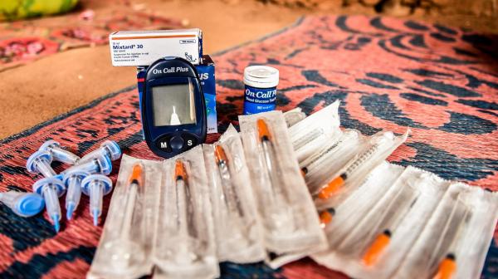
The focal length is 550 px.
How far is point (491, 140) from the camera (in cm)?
57.9
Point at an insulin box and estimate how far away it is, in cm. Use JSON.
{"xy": [154, 46], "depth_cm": 50.8}
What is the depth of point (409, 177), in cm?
47.1
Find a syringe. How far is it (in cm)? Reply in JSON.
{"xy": [183, 212], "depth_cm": 42.4}
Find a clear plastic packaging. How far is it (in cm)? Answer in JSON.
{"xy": [279, 188], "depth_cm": 43.3}
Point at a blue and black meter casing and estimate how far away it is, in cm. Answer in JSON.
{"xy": [173, 107], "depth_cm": 50.1}
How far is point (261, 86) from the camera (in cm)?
54.4
